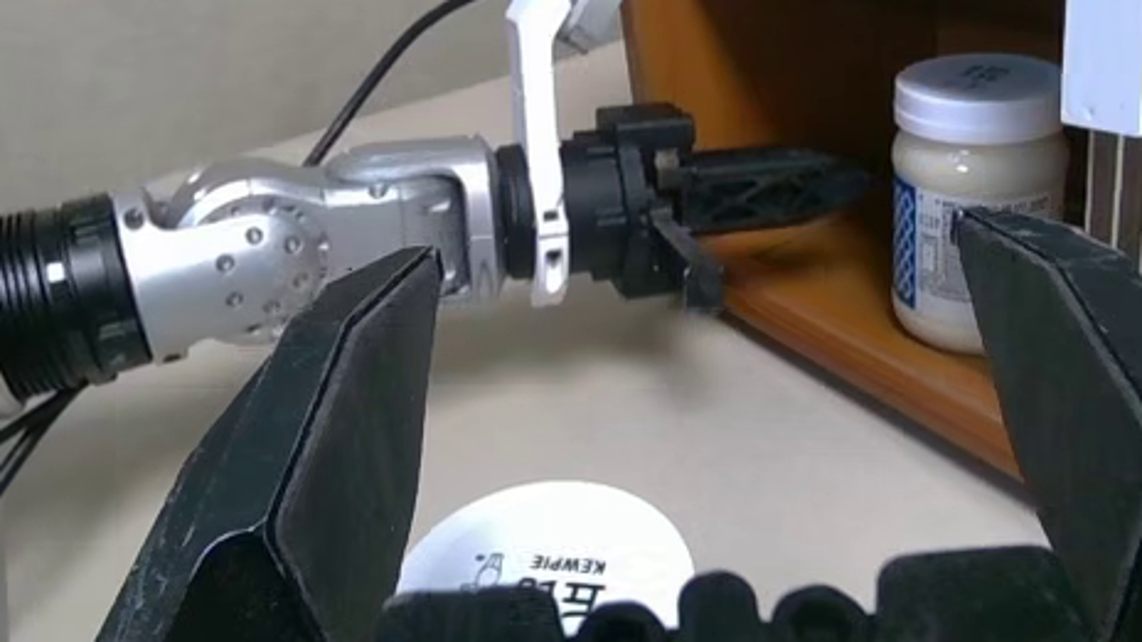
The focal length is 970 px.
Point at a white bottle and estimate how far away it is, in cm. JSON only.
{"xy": [978, 143], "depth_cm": 28.9}
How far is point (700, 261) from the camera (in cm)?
28.7
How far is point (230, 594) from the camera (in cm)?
6.6
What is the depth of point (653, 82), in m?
0.385
